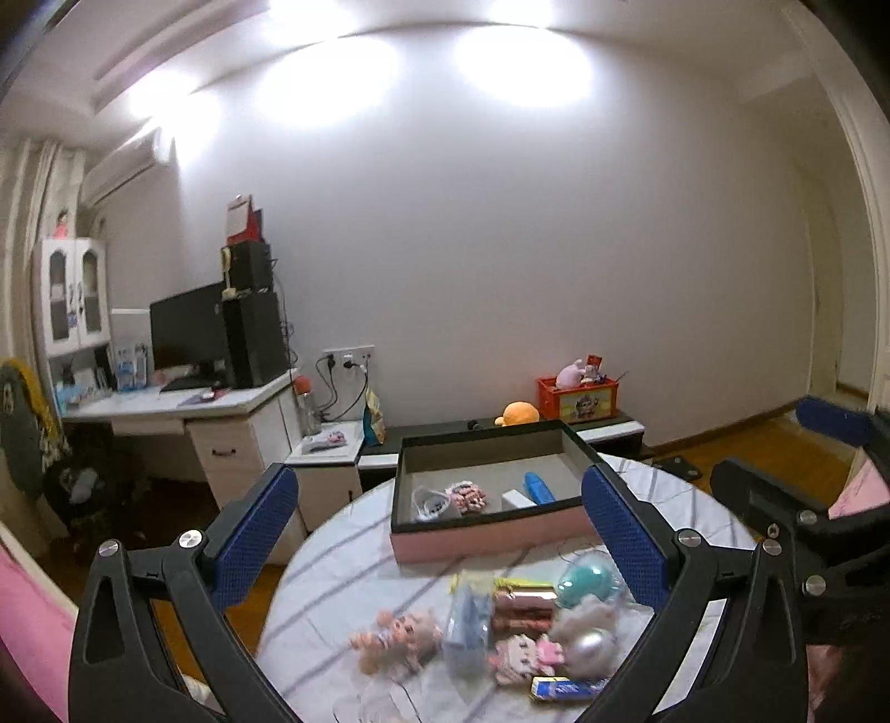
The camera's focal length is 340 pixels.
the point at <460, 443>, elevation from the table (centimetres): 3.8
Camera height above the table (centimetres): 28.9
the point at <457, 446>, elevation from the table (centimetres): 3.3
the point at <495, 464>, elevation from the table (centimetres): 0.0
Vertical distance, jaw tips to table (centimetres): 22.7
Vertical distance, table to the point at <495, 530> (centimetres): 3.5
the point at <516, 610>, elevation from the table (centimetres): 3.0
